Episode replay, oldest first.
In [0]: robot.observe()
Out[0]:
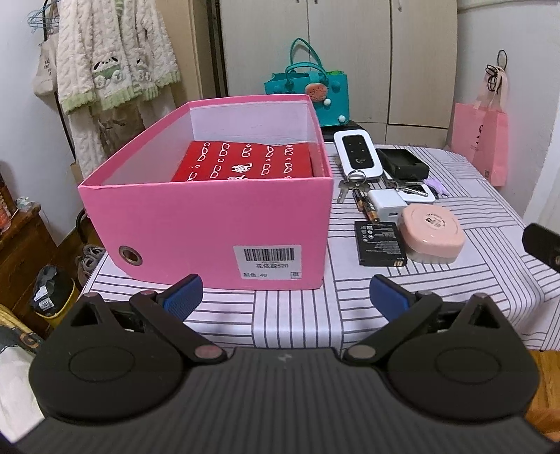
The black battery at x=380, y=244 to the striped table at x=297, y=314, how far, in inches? 5
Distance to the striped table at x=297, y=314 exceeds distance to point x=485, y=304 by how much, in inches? 5
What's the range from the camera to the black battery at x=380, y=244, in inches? 10
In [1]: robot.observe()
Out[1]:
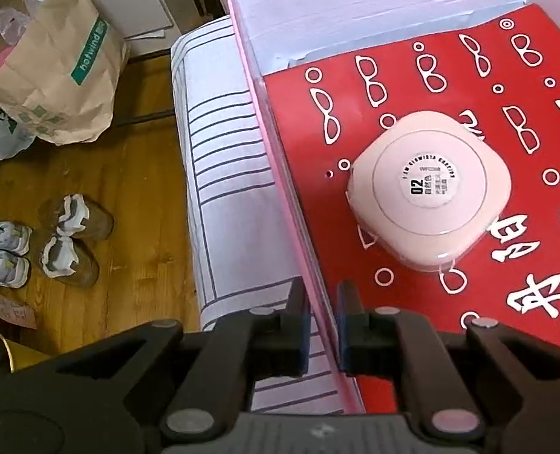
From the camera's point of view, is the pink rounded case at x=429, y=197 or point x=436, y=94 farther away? point x=436, y=94
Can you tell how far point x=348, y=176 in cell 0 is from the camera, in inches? 14
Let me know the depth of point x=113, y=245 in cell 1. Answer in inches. 42
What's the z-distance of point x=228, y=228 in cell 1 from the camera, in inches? 10
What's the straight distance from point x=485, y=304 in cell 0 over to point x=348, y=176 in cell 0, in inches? 12
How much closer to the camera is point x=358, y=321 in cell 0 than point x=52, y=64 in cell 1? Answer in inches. 24
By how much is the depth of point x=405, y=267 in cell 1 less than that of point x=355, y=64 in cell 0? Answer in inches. 28
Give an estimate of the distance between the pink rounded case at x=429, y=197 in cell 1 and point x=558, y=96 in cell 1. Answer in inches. 4
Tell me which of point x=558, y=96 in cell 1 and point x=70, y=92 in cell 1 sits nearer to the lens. point x=558, y=96 in cell 1
